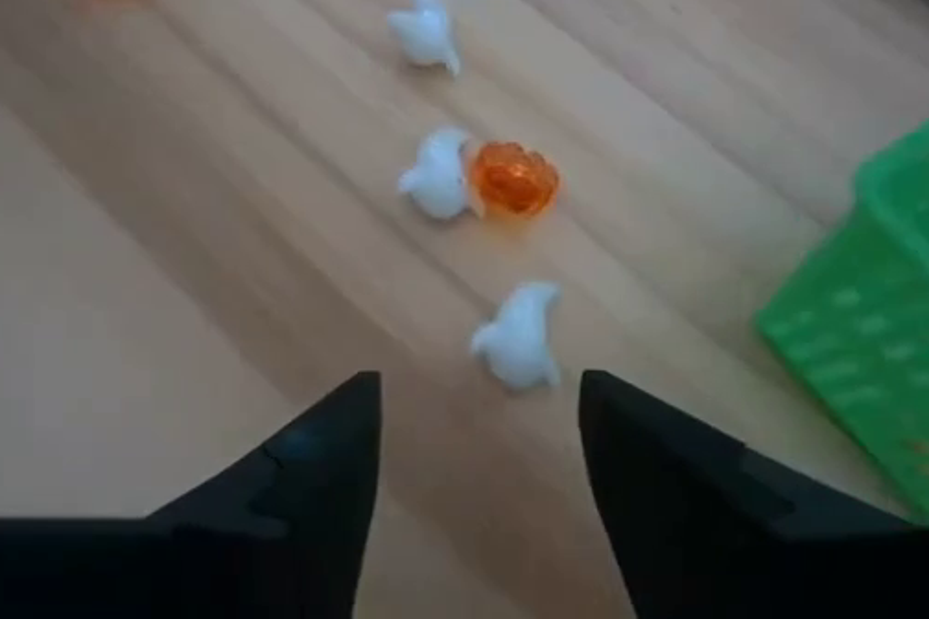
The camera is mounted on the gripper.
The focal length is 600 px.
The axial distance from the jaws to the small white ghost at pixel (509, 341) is 3.5 cm.
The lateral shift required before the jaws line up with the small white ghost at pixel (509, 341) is 1.0 cm to the right.
